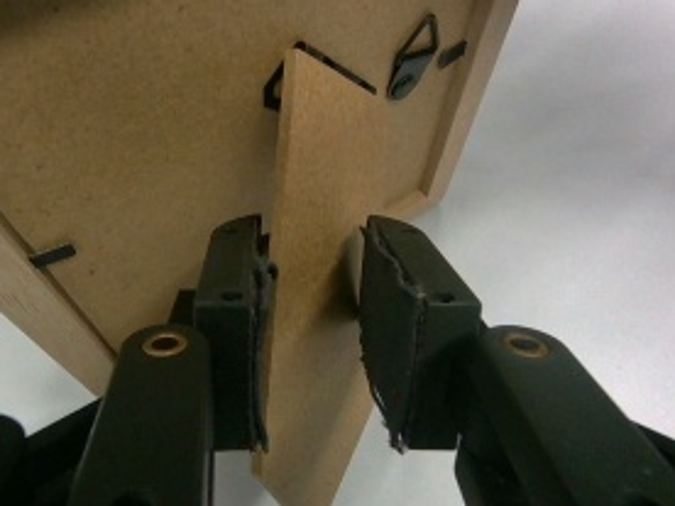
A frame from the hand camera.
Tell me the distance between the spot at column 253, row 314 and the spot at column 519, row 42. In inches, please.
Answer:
7.7
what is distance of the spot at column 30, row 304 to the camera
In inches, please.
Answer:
3.8
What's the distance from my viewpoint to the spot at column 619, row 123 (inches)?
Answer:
8.1
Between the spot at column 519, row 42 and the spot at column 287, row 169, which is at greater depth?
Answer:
spot at column 519, row 42
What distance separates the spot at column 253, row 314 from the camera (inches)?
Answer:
2.9
